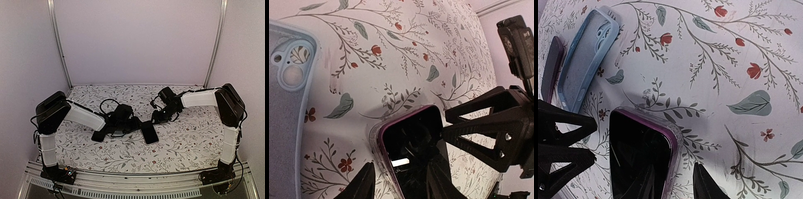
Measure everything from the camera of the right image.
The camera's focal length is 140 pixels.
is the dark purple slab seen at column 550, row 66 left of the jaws Yes
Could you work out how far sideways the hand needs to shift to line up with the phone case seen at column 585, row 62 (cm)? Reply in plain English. Centering the tool tip on the phone case seen at column 585, row 62 calls for a sideways translation of 11.1 cm to the left.
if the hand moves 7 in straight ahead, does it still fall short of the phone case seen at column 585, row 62 No
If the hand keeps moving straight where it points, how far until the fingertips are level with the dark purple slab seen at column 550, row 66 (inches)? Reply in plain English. For the fingertips to be even with the dark purple slab seen at column 550, row 66, the arm must advance 5.8 in.
